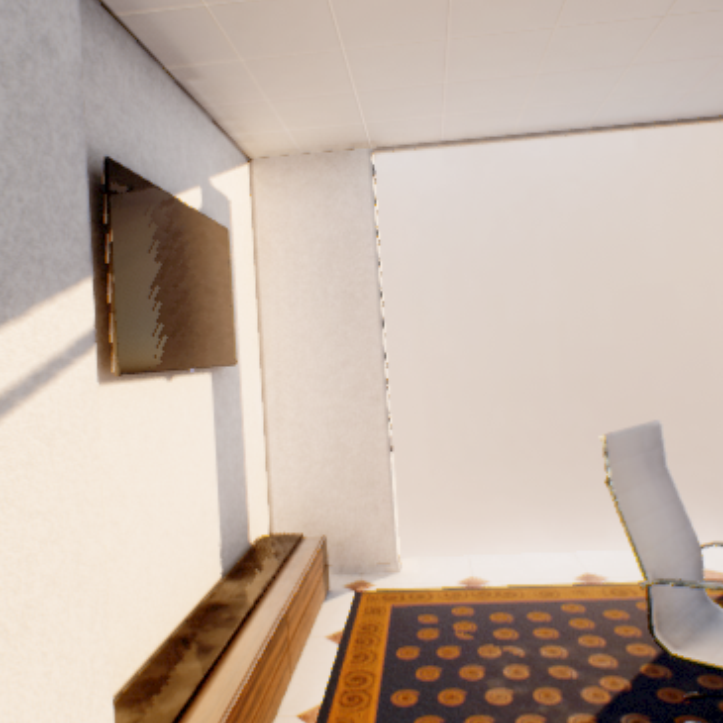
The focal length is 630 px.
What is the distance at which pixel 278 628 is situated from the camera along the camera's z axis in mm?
2915

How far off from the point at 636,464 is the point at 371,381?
7.45ft

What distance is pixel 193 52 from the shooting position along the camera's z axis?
9.60 feet

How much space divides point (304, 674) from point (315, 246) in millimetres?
2714

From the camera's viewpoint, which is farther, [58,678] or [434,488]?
[434,488]

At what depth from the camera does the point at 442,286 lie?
60.7 m

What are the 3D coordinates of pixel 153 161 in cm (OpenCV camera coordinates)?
(-97, -94, 292)

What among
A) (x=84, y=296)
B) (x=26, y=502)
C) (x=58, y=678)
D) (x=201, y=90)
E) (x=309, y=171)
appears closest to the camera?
(x=26, y=502)

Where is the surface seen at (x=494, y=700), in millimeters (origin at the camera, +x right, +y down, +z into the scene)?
(576, 1456, 2815)

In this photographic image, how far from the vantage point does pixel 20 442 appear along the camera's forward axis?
4.17 feet

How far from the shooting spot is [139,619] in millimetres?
2588

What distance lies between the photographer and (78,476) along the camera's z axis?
1.47 meters

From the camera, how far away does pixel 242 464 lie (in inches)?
159

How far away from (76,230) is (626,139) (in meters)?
4.31

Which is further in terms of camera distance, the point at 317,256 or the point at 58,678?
the point at 317,256

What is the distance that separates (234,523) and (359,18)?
2.81 m

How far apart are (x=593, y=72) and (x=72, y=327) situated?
3.13 metres

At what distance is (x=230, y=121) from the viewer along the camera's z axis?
12.5ft

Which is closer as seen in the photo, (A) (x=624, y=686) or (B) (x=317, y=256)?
(A) (x=624, y=686)

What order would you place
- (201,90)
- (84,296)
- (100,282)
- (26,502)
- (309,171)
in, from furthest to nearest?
(309,171), (201,90), (100,282), (84,296), (26,502)

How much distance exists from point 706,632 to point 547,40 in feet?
8.72

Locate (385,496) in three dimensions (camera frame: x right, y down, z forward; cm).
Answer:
(17, 93, 452)

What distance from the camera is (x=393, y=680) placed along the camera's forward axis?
3041mm
